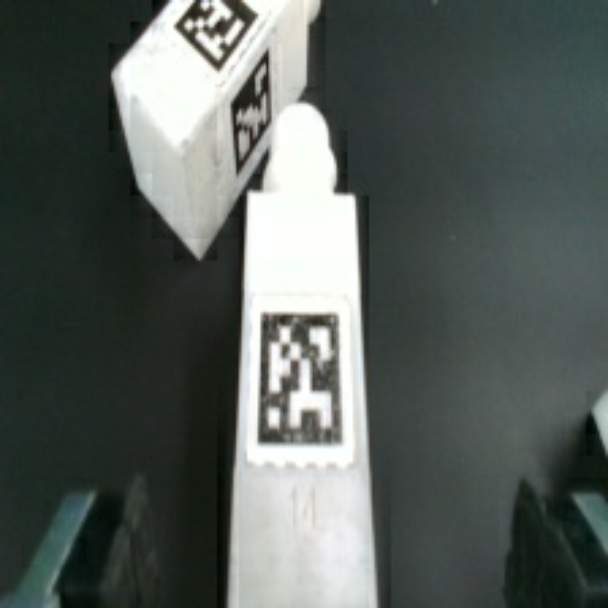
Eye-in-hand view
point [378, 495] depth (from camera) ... 124 millimeters
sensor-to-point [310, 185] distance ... 125 millimeters
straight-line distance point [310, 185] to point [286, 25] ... 42 millimeters
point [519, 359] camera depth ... 140 millimeters
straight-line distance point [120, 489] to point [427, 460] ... 89 millimeters
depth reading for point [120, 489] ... 122 millimeters
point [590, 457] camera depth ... 130 millimeters
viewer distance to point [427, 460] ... 128 millimeters
